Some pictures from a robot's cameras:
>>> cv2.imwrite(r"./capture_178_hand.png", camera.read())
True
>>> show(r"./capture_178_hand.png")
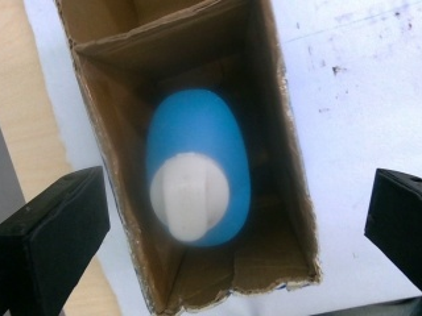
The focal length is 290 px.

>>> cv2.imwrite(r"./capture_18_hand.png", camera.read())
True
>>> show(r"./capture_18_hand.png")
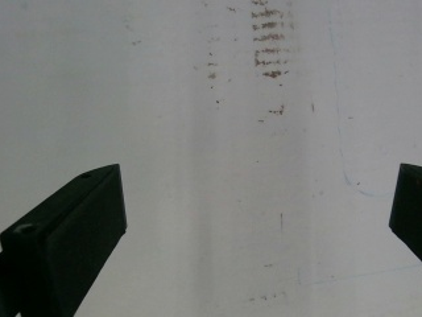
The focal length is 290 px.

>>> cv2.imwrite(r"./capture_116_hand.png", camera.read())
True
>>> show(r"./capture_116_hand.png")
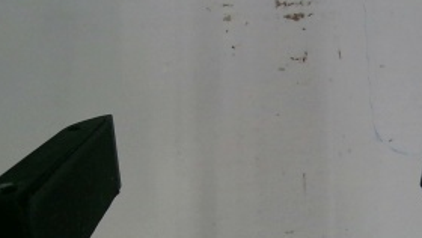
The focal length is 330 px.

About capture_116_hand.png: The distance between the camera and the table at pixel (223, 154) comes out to 24.8 cm.
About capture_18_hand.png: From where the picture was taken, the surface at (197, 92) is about 24.6 cm away.
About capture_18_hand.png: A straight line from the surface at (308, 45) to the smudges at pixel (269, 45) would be 3.8 cm long.
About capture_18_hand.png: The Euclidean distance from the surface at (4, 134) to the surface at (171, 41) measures 14.8 cm.
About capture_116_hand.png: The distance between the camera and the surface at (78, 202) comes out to 7.7 cm.
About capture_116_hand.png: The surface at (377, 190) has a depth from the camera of 25.9 cm.
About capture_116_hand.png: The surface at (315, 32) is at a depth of 25.6 cm.
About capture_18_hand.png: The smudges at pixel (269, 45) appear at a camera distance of 25.4 cm.
